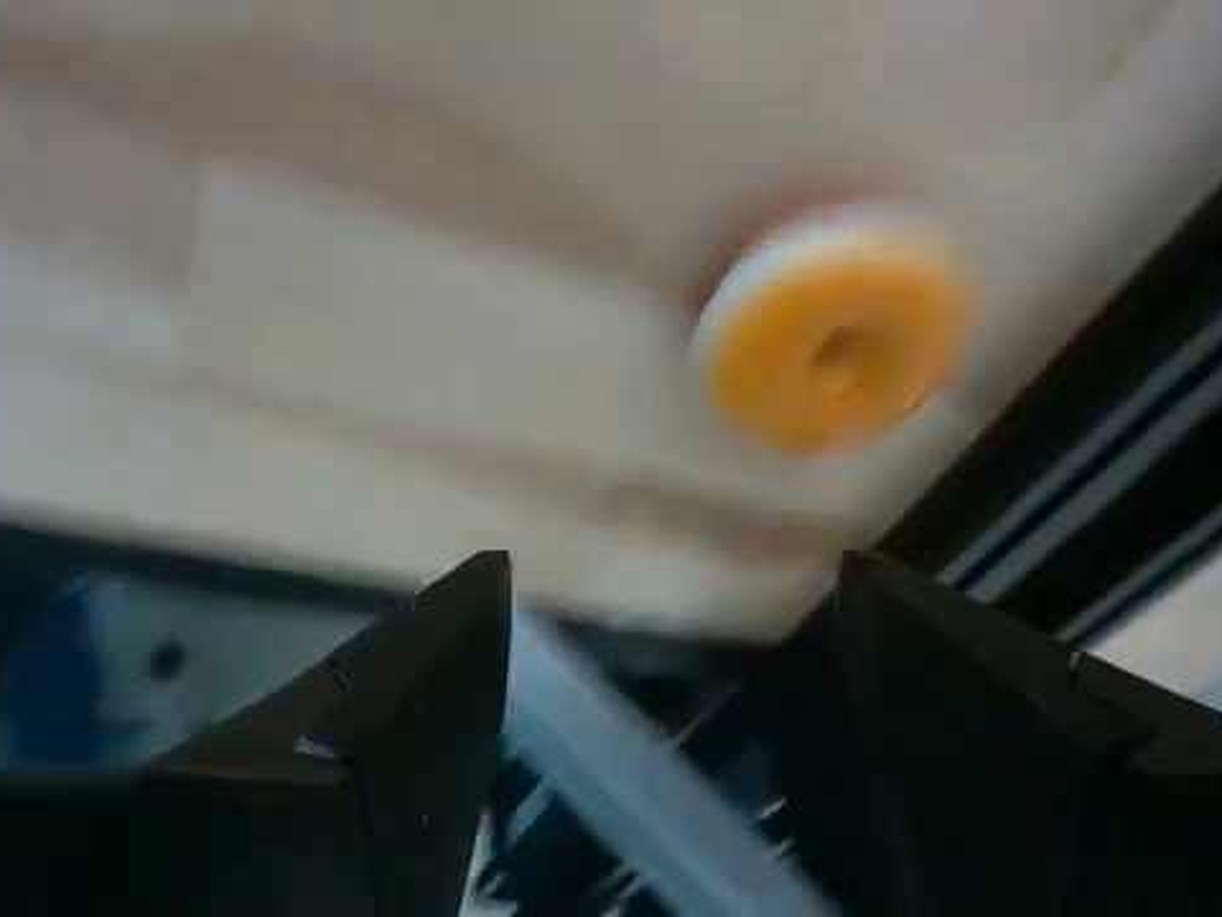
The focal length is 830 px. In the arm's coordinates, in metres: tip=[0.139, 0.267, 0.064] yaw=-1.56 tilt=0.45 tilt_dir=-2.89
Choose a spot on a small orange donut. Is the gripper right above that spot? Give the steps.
Small orange donut: pixel (828, 327)
Where the gripper would land: (624, 272)
Error right in the picture ~ 0.039 m
Error up in the picture ~ -0.007 m
Picture right, in the arm's axes = (cos(yaw), sin(yaw)) = (cos(-1.56), sin(-1.56)) = (0.011, -1.000)
Picture up, in the arm's axes = (-sin(yaw), cos(yaw)) = (1.000, 0.011)
Move = error right * picture right + error up * picture up = 0.039 * (0.011, -1.000) + (-0.007) * (1.000, 0.011) = (-0.007, -0.039) m
Goal = tip + move = (0.139, 0.267) + (-0.007, -0.039) = (0.132, 0.228) m
Distance to move = sqrt((-0.007)**2 + (-0.039)**2) = 0.040 m
Lined up (within 0.02 m)? 0.040 >= 0.02, so no
